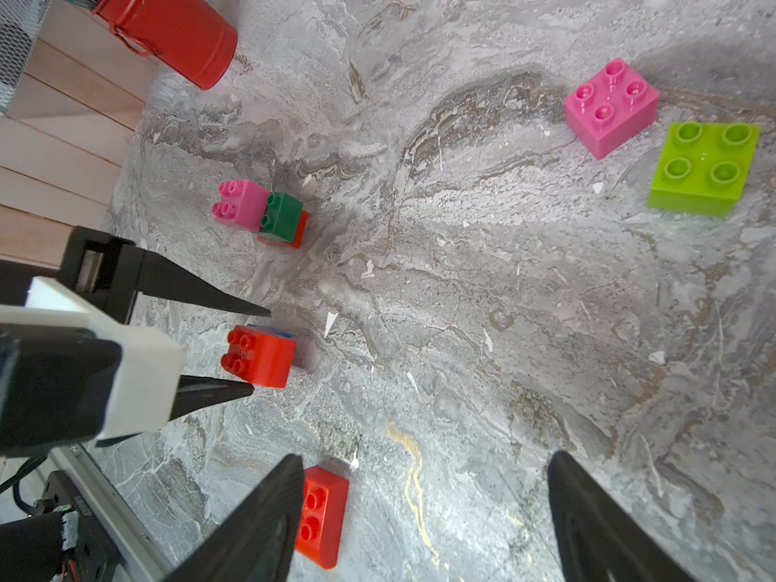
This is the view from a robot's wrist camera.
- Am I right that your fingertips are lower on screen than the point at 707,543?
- No.
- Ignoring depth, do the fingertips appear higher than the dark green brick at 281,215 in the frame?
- No.
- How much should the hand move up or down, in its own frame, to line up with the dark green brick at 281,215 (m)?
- The TCP, moving up or down in the gripper's own frame to center on the dark green brick at 281,215, needs to go 0.021 m up.
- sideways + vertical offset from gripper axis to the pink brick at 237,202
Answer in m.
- Aligning the claw with the pink brick at 237,202 in the end effector's frame takes 0.145 m to the left and 0.032 m up.
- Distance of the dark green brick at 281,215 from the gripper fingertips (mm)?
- I estimate 222 mm.
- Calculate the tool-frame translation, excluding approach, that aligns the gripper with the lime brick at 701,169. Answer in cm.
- The alignment correction needed for the lime brick at 701,169 in the gripper's frame is 11.9 cm to the right and 6.7 cm up.
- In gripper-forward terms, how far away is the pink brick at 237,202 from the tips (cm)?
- 18.2 cm more.
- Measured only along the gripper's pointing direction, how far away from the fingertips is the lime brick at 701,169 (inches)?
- About 3.5 in.
